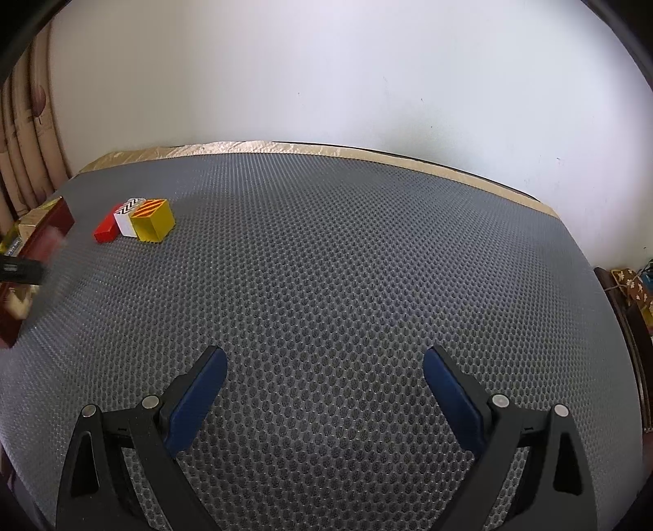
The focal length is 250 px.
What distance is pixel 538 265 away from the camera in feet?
0.689

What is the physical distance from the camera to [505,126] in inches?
13.01

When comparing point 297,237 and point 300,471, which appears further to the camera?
point 297,237

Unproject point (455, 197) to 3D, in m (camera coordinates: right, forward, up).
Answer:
(0.171, 0.286, 0.107)

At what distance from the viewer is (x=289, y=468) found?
0.326ft

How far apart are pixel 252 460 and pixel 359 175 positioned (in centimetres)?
31.4

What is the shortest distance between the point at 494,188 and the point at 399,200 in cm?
21.6

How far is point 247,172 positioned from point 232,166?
1.68 inches

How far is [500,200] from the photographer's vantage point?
30.5 centimetres

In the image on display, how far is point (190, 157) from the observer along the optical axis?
0.374 m

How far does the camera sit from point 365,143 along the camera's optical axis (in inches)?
17.13

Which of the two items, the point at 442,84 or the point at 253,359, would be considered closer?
the point at 253,359

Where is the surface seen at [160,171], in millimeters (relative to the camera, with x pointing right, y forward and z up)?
(-287, 342, 188)

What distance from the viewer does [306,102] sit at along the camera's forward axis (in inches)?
15.22

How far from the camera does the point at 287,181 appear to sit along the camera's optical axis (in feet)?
0.940

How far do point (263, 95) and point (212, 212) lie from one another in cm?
31.0

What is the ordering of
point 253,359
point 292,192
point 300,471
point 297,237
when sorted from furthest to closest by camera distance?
point 292,192 → point 297,237 → point 253,359 → point 300,471

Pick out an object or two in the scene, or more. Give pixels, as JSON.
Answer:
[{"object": "box", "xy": [57, 220]}, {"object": "yellow cube", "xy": [154, 220]}]
